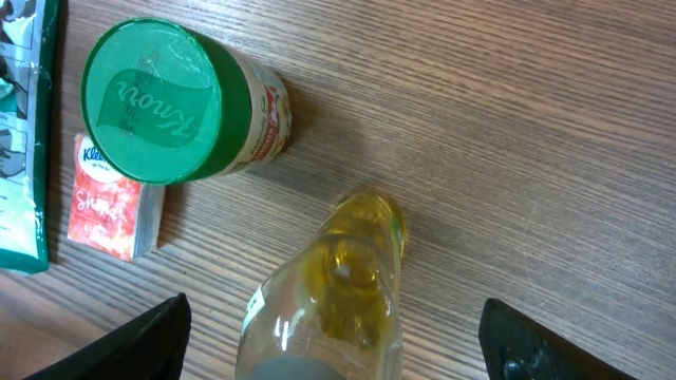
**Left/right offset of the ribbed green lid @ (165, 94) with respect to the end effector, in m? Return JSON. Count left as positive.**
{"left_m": 0.066}

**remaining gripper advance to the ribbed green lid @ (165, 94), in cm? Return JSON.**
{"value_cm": 6.4}

